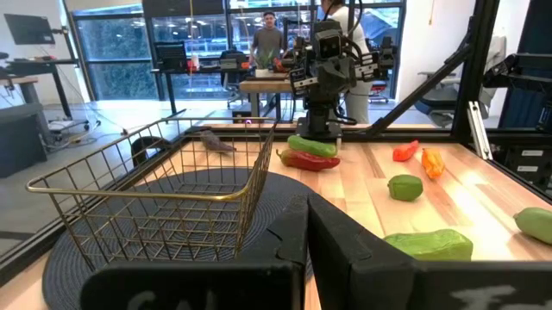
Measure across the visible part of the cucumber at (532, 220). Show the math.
Real size ≈ 3.6 cm
Endpoints: (532, 207), (532, 236)
Size in the image = 236 − 207 = 29 px
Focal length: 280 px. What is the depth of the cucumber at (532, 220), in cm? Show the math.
Distance from the camera = focal length × real size ÷ size in the image = 280 × 3.6 ÷ 29 = 34.8 cm
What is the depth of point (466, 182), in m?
0.52
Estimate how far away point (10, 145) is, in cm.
269.5
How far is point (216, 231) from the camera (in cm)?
39.7
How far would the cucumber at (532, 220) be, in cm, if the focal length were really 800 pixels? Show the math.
Distance from the camera = focal length × real size ÷ size in the image = 800 × 3.6 ÷ 29 = 99.3 cm
